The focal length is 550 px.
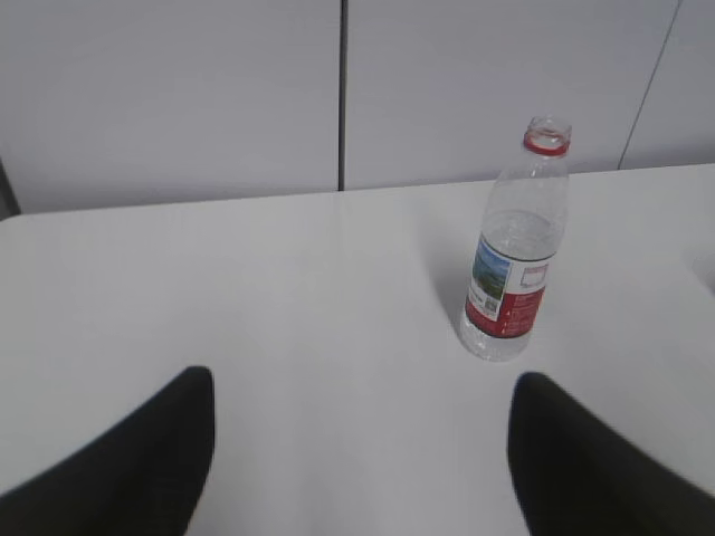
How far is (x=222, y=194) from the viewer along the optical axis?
686 mm

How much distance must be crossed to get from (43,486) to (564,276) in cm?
56.4

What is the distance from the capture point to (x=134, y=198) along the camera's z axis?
67.2 cm

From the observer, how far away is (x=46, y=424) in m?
0.432

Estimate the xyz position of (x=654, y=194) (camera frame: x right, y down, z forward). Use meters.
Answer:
(0.373, -0.069, 0.697)

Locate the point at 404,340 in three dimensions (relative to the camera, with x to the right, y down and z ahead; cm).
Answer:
(4.4, 8.3, 50.6)

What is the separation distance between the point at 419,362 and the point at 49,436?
0.983 ft

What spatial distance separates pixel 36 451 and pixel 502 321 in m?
0.372

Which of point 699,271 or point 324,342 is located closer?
point 324,342

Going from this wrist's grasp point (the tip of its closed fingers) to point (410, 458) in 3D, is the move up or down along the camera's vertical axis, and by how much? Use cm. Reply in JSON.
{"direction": "down", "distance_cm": 12.5}

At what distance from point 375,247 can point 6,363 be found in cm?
36.3

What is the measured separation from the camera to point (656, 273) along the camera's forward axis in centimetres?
58.2

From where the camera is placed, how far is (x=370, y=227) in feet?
2.094

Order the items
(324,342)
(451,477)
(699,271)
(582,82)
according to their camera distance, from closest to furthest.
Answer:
1. (451,477)
2. (324,342)
3. (699,271)
4. (582,82)

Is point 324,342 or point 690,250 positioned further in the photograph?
point 690,250

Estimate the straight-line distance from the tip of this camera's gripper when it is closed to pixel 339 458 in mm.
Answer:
319

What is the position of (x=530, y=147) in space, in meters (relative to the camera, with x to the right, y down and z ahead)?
(0.119, -0.070, 0.380)

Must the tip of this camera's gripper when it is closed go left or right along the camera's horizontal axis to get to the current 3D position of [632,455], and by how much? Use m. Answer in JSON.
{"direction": "right", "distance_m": 0.040}

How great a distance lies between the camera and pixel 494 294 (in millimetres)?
441

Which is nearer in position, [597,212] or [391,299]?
[391,299]

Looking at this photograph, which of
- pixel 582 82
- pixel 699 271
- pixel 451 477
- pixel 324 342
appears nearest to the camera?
pixel 451 477

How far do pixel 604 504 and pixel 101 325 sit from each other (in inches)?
20.21

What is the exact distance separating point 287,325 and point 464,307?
0.164 meters

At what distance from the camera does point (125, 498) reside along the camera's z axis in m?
0.078

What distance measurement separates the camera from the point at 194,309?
0.530 meters

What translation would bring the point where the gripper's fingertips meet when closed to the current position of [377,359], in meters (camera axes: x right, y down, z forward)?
(0.015, 0.066, 0.367)

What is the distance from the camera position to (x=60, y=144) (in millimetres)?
616
